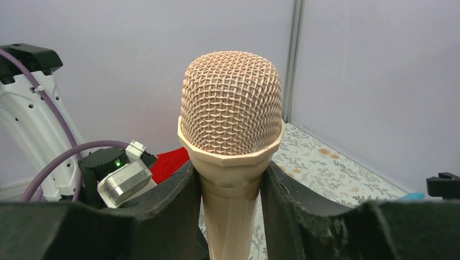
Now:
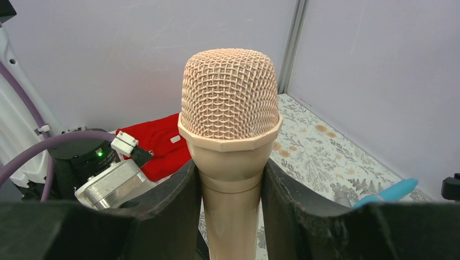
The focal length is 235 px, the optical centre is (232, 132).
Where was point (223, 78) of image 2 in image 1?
moved
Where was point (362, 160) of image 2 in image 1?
[366, 178]
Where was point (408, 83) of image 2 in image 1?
[396, 101]
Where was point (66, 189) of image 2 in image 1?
[92, 196]
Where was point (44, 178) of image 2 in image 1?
[74, 190]
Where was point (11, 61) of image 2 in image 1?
[56, 98]
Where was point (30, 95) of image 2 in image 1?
[69, 123]
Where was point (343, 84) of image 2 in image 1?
[339, 109]
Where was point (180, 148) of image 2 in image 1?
hidden
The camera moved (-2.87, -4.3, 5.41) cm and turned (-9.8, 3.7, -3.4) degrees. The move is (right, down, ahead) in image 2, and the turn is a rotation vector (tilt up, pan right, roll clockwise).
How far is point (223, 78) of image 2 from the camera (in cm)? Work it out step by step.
Same point in image 1: it moved, so can't triangulate
Depth by eye ≈ 9.3 cm
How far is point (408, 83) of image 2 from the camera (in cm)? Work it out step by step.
Same point in image 1: (396, 101)
Lens distortion: small
Without the rotation = (396, 101) rotated by (9.8, -3.7, 3.4) degrees = (382, 70)
Shift in x = 382 - 408 = -26 px
Pixels from centre = 382 - 232 = 150 px
Depth = (focal length * move right - pixels from centre * move ahead) / shift = (235 * (-2.87) - 150 * 5.41) / (-26) = (-674.45 - 811.5) / (-26) = -1485.95 / (-26) = 57.2 cm
